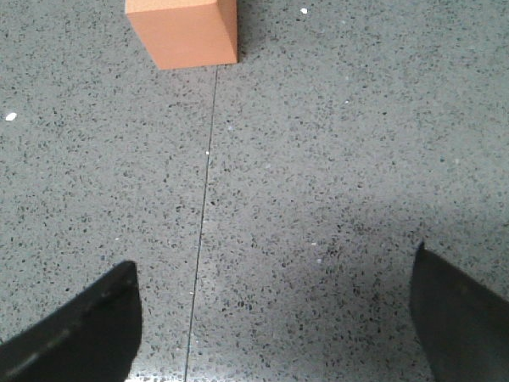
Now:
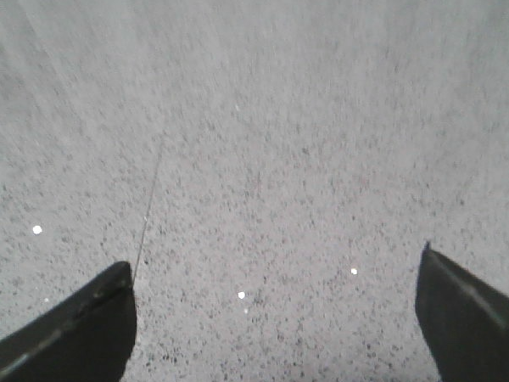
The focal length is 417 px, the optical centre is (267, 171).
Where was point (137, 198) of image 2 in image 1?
[196, 129]
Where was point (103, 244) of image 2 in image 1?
[166, 182]
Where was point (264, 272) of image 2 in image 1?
[338, 222]
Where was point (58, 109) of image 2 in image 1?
[96, 14]
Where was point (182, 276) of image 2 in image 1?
[252, 222]
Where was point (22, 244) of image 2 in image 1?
[84, 180]
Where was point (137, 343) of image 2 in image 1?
[211, 290]
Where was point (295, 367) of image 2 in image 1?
[372, 323]
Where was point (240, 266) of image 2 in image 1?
[312, 213]
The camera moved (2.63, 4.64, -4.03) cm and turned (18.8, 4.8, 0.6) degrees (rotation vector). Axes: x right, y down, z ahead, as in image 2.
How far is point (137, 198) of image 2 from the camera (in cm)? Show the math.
Match in image 1: (196, 129)
Lens distortion: small
Without the rotation = (196, 129) rotated by (-18.8, -4.8, -0.6) degrees = (157, 269)
Disparity in y = 269 - 198 = 71 px
Pixels from centre = 269 - 171 = 98 px
Depth = (focal length · move down - pixels from centre · move ahead) / disparity = (417 · 4.64 - 98 · (-4.03)) / 71 = (1934.88 - (-394.94)) / 71 = 2329.82 / 71 = 32.8 cm
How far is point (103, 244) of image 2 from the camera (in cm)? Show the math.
Match in image 1: (166, 182)
Lens distortion: small
Without the rotation = (166, 182) rotated by (-18.8, -4.8, -0.6) degrees = (121, 329)
Disparity in y = 329 - 244 = 85 px
Pixels from centre = 329 - 171 = 158 px
Depth = (focal length · move down - pixels from centre · move ahead) / disparity = (417 · 4.64 - 158 · (-4.03)) / 85 = (1934.88 - (-636.74)) / 85 = 2571.62 / 85 = 30.3 cm
